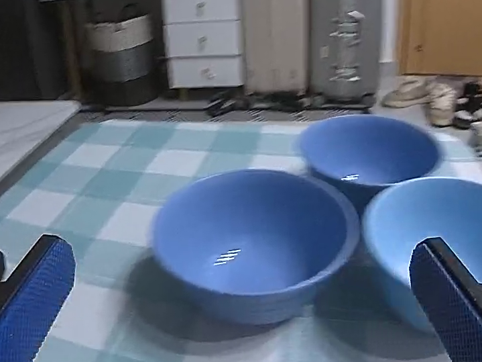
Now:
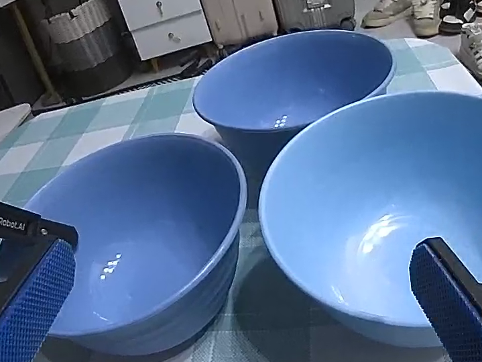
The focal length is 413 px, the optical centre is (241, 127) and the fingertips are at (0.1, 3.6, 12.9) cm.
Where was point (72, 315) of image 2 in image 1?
[197, 277]
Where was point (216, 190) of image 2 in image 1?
[323, 221]
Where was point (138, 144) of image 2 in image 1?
[260, 174]
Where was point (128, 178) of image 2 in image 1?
[248, 196]
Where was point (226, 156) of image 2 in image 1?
[336, 200]
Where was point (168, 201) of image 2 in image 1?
[274, 220]
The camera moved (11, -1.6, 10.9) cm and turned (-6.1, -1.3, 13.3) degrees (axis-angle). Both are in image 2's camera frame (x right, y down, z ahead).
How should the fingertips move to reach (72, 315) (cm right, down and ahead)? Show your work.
Same point in image 1: (197, 277)
Lens distortion: too large to triangulate
Estimated depth ≈ 23.8 cm
Right of the camera ≈ -11.3 cm
Down from the camera ≈ 12.5 cm
From the fingertips = (right, down, depth) − fingertips = (-11.3, 12.5, 23.8) − (0.1, 3.6, 12.9) = (-11.4, 8.9, 10.9) cm
Would the fingertips close on that exact spot? no
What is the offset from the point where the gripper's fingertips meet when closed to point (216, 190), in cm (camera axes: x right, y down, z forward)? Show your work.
Same point in image 1: (323, 221)
Lens distortion: small
Without the rotation = (323, 221) rotated by (6.1, 1.3, -13.3) degrees = (346, 154)
Parallax in x = 346 − 216 = 130 px
Pixels from centre = 346 − 241 = 105 px
Depth = (focal length × move right − pixels from centre × move ahead) / parallax = (413 × 11 − 105 × 10.9) / 130 = (4543 − 1144.5) / 130 = 3398.5 / 130 = 26.1 cm
Right of the camera = (x − centre x) × depth / focal length = (216 − 241) × 26.1 / 413 = -1.6 cm
Down from the camera = (y − centre y) × depth / focal length = (190 − 127) × 26.1 / 413 = 4.0 cm
From the fingertips = (right, down, depth) − fingertips = (-1.6, 4.0, 26.1) − (0.1, 3.6, 12.9) = (-1.7, 0.4, 13.2) cm
Would the fingertips close on that exact spot? no
